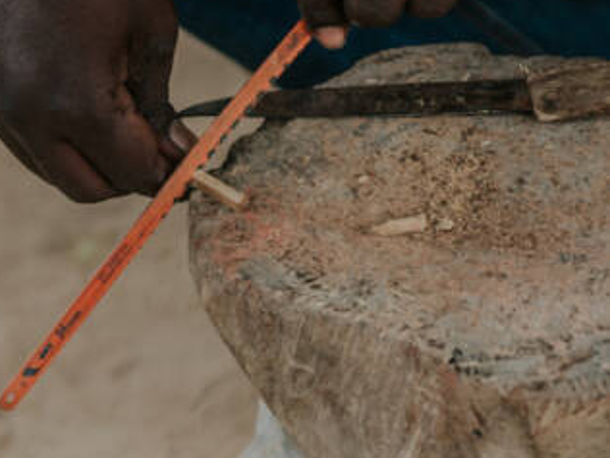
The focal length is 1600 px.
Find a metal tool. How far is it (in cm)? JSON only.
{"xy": [153, 215], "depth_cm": 75.7}
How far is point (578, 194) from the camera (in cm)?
74.3
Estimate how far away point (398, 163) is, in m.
0.781
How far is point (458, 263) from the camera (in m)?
0.712
